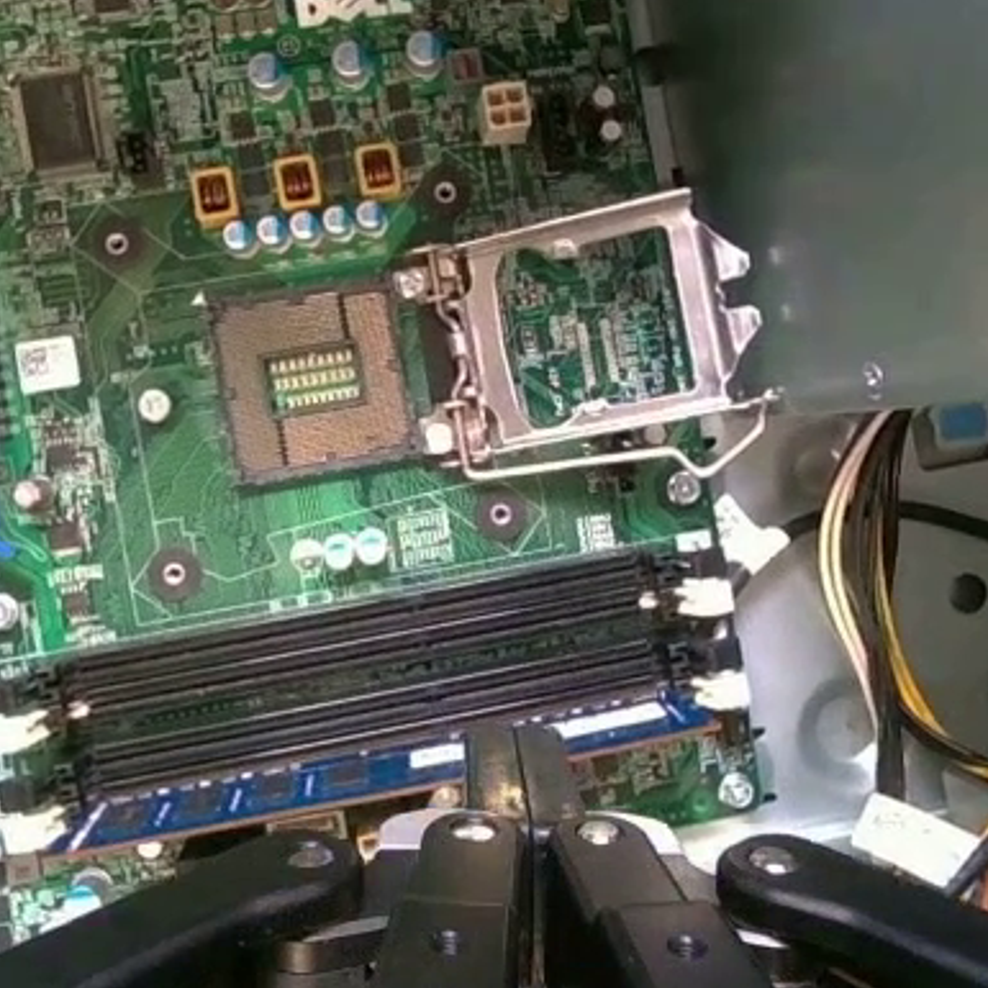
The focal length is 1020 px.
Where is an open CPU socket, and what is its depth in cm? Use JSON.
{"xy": [311, 368], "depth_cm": 23.1}
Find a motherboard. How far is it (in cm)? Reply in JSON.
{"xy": [132, 591], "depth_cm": 22.8}
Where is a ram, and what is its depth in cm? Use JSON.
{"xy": [365, 781], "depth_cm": 20.9}
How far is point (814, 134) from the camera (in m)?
0.18
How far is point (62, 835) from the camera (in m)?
0.21
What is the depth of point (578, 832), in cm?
11.6
